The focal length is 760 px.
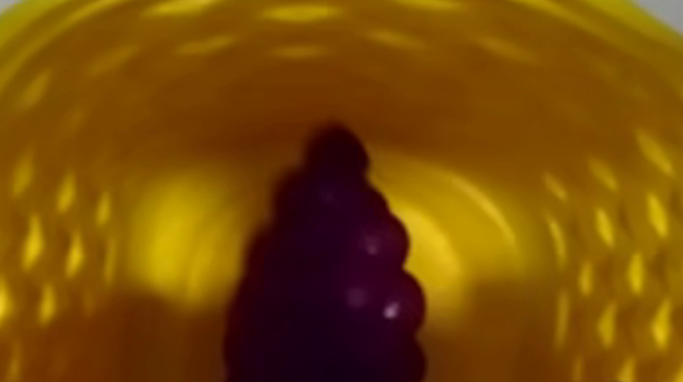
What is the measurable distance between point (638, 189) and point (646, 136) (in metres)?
0.02

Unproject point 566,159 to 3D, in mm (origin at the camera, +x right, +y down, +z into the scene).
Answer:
(62, -9, 205)

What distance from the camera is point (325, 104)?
21.1 centimetres

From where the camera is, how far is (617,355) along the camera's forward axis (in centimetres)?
20.0

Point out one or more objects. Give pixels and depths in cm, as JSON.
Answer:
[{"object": "yellow basket", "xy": [603, 153], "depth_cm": 19.5}]

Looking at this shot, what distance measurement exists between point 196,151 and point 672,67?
0.13 m

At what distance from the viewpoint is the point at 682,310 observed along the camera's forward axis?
0.18 meters

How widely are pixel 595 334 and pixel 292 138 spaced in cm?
10.5

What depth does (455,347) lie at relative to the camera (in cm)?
23.3

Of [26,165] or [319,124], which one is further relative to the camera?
[319,124]

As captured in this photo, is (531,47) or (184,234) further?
(184,234)

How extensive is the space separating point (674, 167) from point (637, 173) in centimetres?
1.3

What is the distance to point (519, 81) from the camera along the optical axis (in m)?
0.19

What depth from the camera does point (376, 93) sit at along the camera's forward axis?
0.21 meters

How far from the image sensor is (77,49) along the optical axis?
160mm

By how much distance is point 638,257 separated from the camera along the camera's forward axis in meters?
0.20

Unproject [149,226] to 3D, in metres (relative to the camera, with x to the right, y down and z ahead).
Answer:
(-0.057, 0.010, 0.221)

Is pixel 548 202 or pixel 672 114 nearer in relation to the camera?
pixel 672 114
